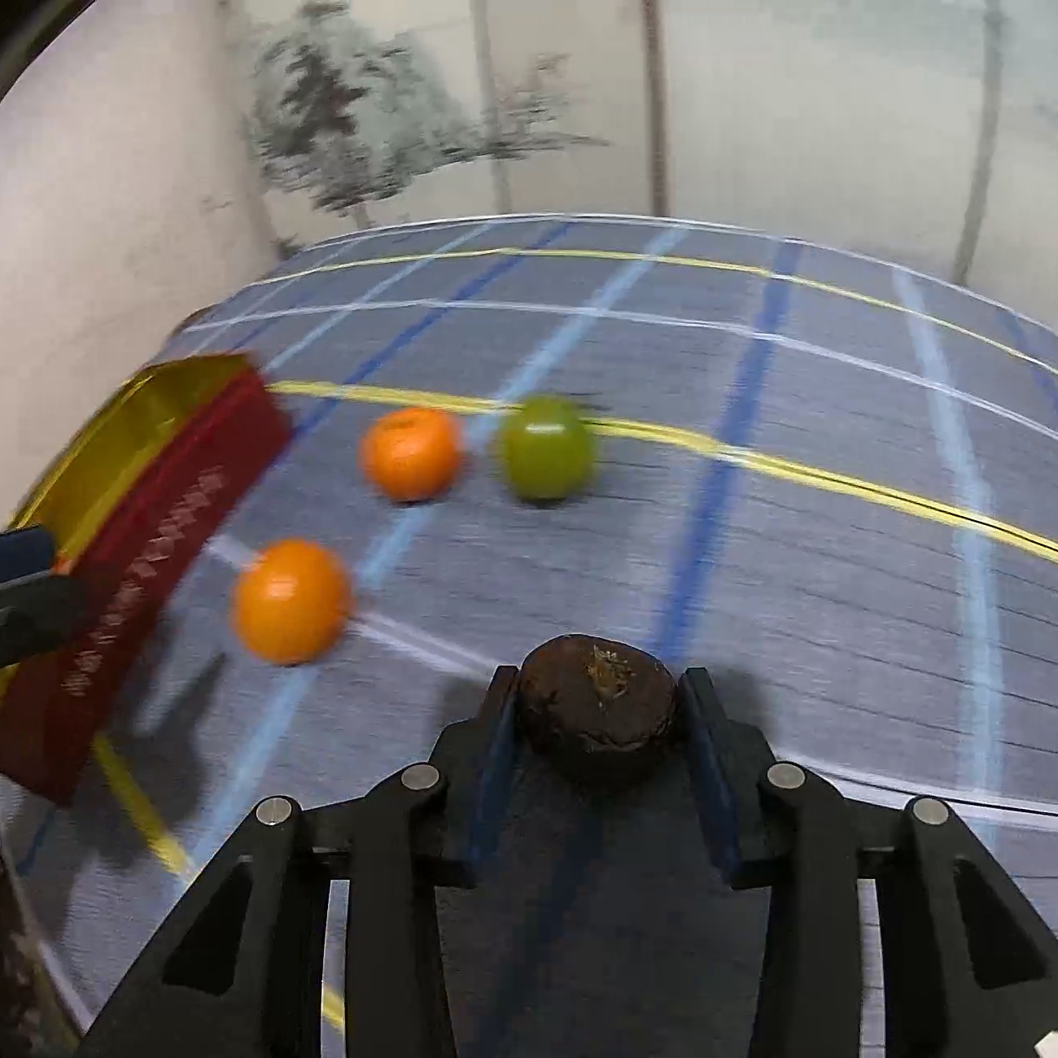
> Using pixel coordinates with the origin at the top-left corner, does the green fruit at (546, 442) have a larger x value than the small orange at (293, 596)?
yes
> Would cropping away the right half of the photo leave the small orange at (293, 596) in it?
yes
